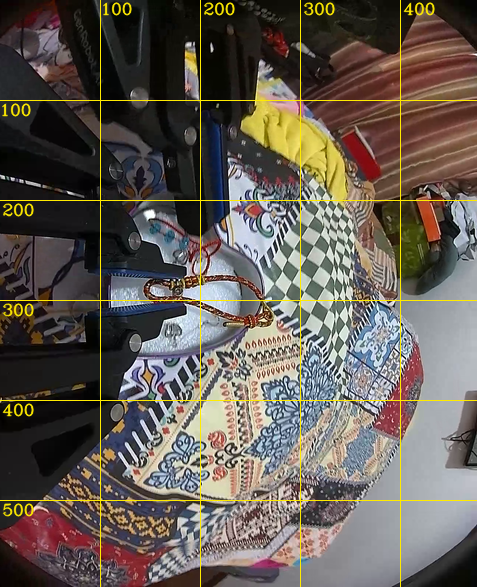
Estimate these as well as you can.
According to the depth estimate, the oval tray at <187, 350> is 0.122 metres from the camera.
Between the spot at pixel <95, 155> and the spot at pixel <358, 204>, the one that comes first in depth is the spot at pixel <95, 155>.
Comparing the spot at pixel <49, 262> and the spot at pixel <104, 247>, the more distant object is the spot at pixel <49, 262>.
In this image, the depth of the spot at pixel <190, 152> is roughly 0.077 metres.
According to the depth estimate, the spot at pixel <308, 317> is 0.193 metres from the camera.
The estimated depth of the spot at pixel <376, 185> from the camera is 1.358 metres.
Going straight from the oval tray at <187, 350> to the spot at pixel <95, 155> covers 0.105 metres.
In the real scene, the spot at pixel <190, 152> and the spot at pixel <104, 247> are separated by 0.049 metres, point to point.
